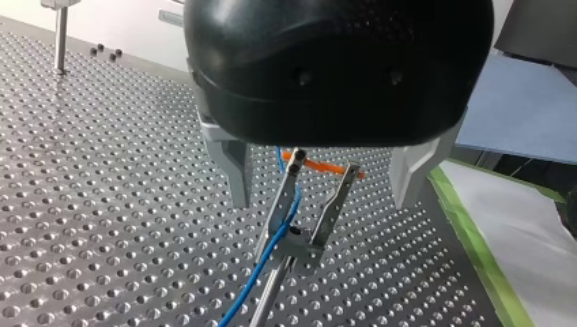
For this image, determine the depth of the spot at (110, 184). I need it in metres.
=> 0.387 metres
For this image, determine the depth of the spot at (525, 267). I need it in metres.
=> 0.515 metres
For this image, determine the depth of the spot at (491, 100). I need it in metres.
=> 0.948 metres
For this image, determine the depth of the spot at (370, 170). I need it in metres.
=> 0.613 metres
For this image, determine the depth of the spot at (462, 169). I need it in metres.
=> 0.759 metres
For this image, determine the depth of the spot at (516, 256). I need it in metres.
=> 0.533 metres
